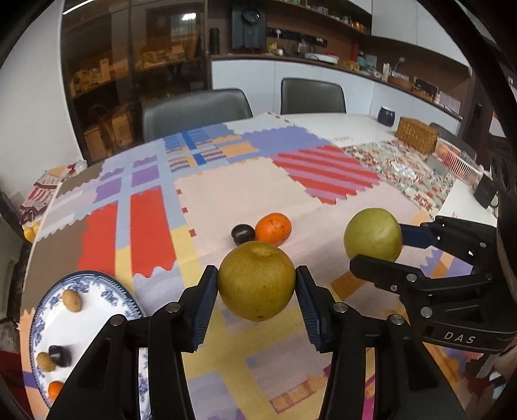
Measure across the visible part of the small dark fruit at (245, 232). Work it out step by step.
True size ≈ 2.6 cm
Edges: (232, 237), (254, 230)
Size in pixels = √((254 - 232)² + (237 - 230)²) = 23 px
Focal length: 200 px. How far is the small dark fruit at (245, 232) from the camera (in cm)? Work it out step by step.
Depth = focal length · true size / size in pixels = 200 · 2.6 / 23 = 22.6 cm
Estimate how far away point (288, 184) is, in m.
0.33
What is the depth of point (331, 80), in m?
1.13
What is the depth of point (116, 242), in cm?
23.0
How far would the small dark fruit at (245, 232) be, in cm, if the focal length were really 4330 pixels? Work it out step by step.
Depth = focal length · true size / size in pixels = 4330 · 2.6 / 23 = 489.5 cm
